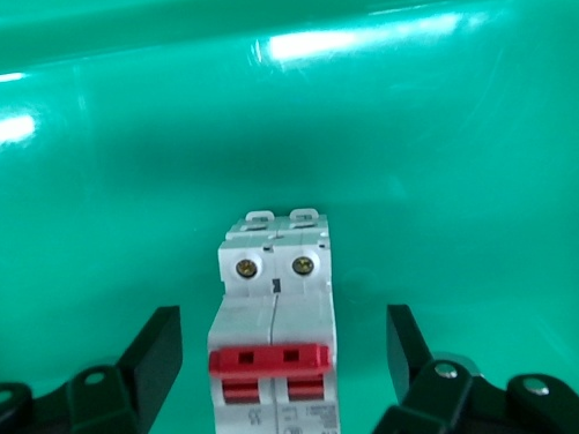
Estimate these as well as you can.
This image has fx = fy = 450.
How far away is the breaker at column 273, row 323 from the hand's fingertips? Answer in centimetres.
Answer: The straight-line distance between the gripper tips and the breaker at column 273, row 323 is 4 centimetres.
